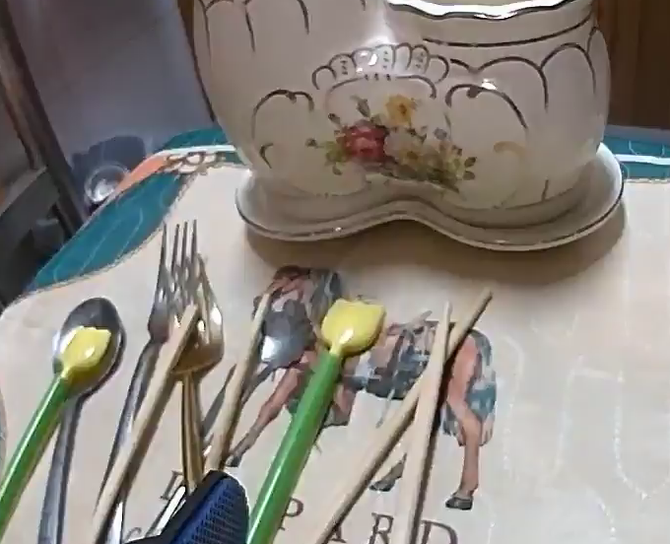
Could you estimate how far the point at x=116, y=338 is from the camera (inches)? Return JSON. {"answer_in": 10.9}
Depth of the point at x=198, y=212 from the viewer (inches)? Return JSON. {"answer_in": 13.4}
Tell me how far into the scene the point at x=604, y=210 sits, measured from the camera. In inches, please. Return JSON. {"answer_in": 9.3}
Find the distance between the point at x=551, y=475 and the camera. In inches, please. Return JSON. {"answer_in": 7.0}
what is distance of the point at x=206, y=514 to the camera
In inches, please. Return JSON. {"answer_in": 3.9}
In this picture, how far from the camera is the point at x=129, y=489 (inches)? Return JSON. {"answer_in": 8.5}
What's the depth of the point at x=175, y=13 in this frame (inches)? Return JSON. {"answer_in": 48.6}
